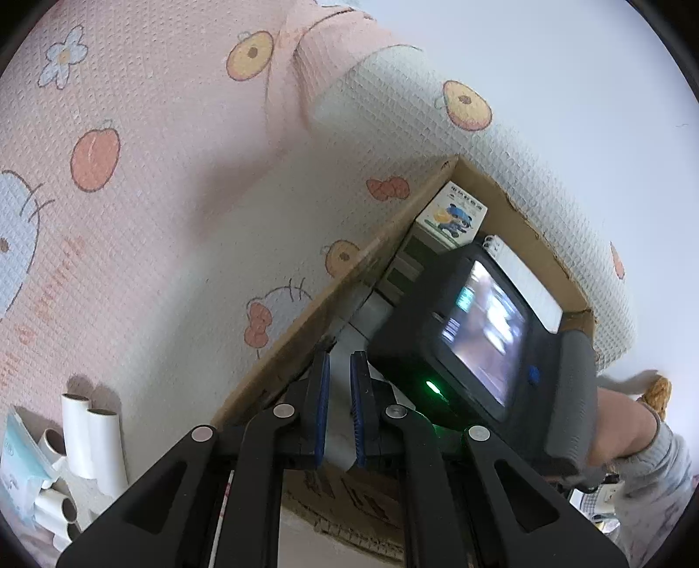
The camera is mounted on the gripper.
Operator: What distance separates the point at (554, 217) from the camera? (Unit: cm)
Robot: 20.9 centimeters
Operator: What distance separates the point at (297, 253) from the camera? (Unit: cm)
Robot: 33.8 centimeters
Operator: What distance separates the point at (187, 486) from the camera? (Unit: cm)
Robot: 4.5 centimeters
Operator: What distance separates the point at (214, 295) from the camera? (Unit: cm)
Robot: 29.0 centimeters
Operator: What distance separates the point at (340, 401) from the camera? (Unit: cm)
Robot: 20.8 centimeters
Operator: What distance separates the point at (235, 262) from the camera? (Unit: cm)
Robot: 30.9 centimeters
